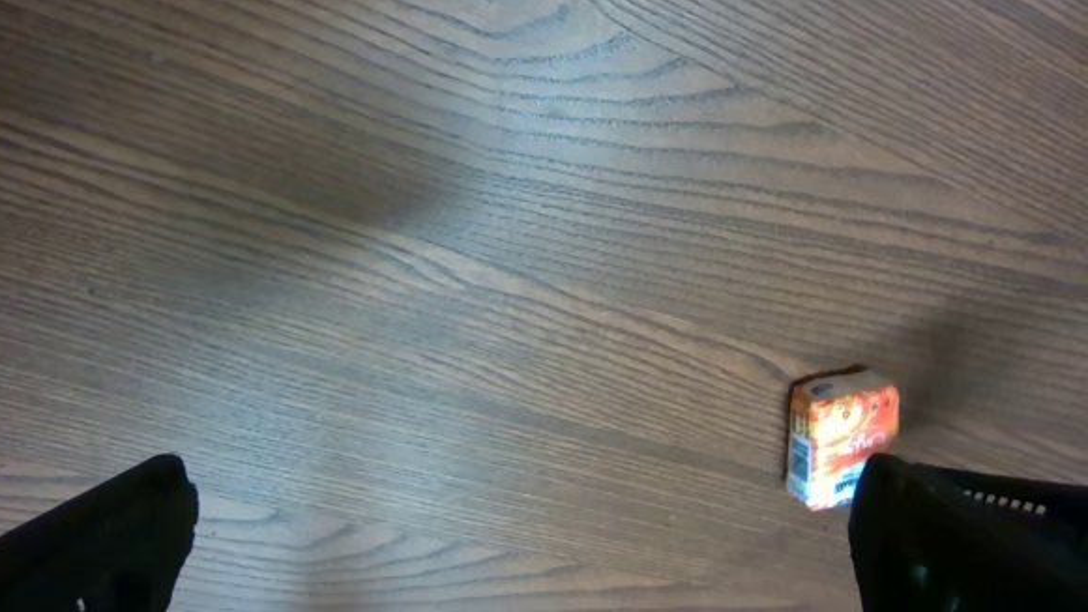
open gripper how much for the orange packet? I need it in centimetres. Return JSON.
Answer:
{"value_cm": 5.5}
